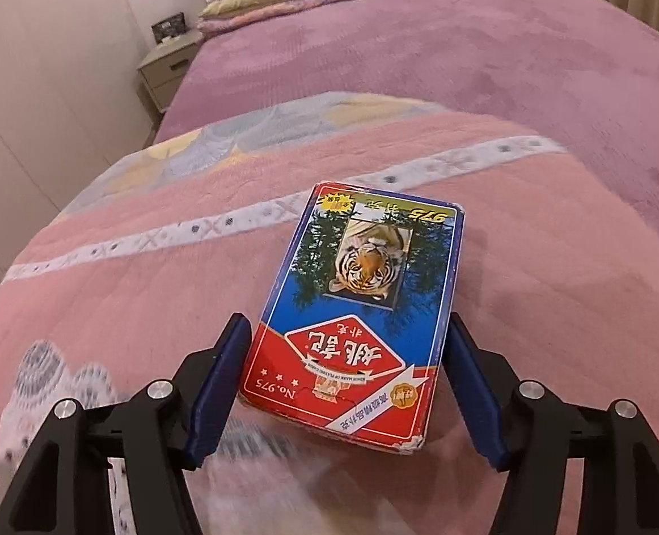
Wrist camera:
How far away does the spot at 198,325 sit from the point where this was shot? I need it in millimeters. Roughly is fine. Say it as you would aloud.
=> one hundred sixty millimetres
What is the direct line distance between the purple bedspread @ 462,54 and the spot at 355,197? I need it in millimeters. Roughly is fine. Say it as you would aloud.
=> six hundred eighty-nine millimetres
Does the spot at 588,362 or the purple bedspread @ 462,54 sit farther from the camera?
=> the purple bedspread @ 462,54
